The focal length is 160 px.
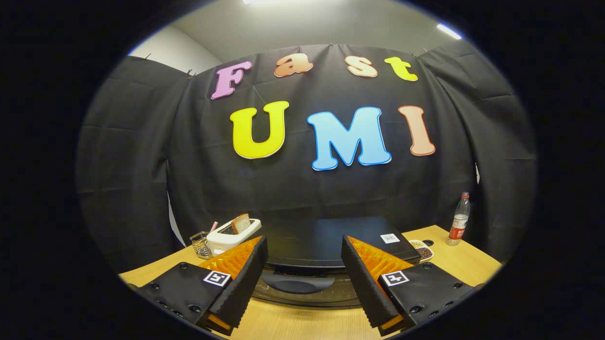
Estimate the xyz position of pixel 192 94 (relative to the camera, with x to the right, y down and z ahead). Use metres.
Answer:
(-0.816, -0.652, 0.825)

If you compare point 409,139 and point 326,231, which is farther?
point 409,139

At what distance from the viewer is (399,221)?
22.95 inches

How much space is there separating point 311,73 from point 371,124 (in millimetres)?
469

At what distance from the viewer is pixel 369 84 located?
26.47 inches

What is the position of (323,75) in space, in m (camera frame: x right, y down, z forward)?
(0.108, -0.594, 0.712)

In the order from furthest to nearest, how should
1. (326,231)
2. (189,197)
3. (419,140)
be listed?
(189,197), (419,140), (326,231)

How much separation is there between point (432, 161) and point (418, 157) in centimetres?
9.6

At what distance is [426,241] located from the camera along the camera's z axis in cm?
38.3

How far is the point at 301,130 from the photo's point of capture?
68.6cm

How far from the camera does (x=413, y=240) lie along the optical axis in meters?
0.428

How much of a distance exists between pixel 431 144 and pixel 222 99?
1192 millimetres

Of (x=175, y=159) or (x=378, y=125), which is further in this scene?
(x=175, y=159)

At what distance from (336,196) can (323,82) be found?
0.652 meters

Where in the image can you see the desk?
(304, 326)

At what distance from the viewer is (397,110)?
0.635 m

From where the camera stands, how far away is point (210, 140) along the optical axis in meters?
0.745

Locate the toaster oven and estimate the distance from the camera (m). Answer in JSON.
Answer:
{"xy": [328, 243], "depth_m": 0.252}

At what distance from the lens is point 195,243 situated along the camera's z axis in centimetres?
43.4
